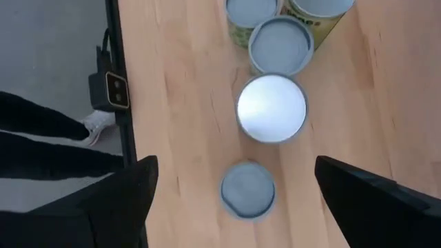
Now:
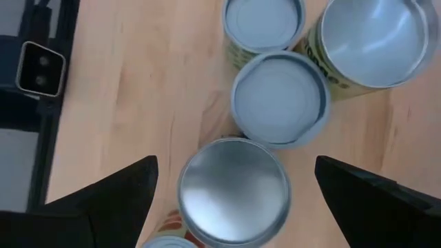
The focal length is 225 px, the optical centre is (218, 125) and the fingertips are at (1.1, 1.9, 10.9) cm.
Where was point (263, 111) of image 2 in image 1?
[272, 58]
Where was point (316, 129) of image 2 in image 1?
[309, 57]
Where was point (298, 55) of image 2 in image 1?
[283, 16]
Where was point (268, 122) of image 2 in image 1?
[278, 64]
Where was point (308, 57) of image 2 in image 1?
[289, 15]
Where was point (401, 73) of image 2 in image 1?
out of view
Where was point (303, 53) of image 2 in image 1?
[285, 14]
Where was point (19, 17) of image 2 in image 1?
[95, 61]
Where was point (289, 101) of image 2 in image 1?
[286, 47]
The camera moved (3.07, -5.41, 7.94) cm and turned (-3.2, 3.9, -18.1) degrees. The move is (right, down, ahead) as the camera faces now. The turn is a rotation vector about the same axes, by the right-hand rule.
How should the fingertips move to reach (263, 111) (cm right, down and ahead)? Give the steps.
Same point in image 1: (272, 58)
Lens distortion: small
Without the rotation = (272, 58) rotated by (3.2, -3.9, 18.1) degrees = (277, 63)
Disparity in y = 63 - 111 = -48 px
Pixels from centre = 63 - 125 = -62 px
Depth = (focal length · move down - pixels from centre · move ahead) / disparity = (225 · (-5.41) - (-62) · 7.94) / (-48) = (-1217.25 - (-492.28)) / (-48) = -724.97 / (-48) = 15.1 cm
Right of the camera = (x - centre x) · depth / focal length = (263 - 218) · 15.1 / 225 = 3.0 cm
Down from the camera = (y - centre y) · depth / focal length = (111 - 125) · 15.1 / 225 = -0.9 cm
From the fingertips = (right, down, depth) - fingertips = (3.0, -0.9, 15.1) - (1.1, 1.9, 10.9) = (1.9, -2.8, 4.2) cm
If I closed now, would that point be between the fingertips? no
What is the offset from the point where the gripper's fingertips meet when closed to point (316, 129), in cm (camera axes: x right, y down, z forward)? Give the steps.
Same point in image 1: (309, 57)
Lens distortion: small
Without the rotation = (309, 57) rotated by (3.2, -3.9, 18.1) degrees = (311, 74)
Disparity in y = 74 - 129 = -55 px
Pixels from centre = 74 - 125 = -51 px
Depth = (focal length · move down - pixels from centre · move ahead) / disparity = (225 · (-5.41) - (-51) · 7.94) / (-55) = (-1217.25 - (-404.94)) / (-55) = -812.31 / (-55) = 14.8 cm
Right of the camera = (x - centre x) · depth / focal length = (316 - 218) · 14.8 / 225 = 6.4 cm
Down from the camera = (y - centre y) · depth / focal length = (129 - 125) · 14.8 / 225 = 0.3 cm
From the fingertips = (right, down, depth) - fingertips = (6.4, 0.3, 14.8) - (1.1, 1.9, 10.9) = (5.3, -1.6, 3.9) cm
If I closed now, would that point be between the fingertips? no
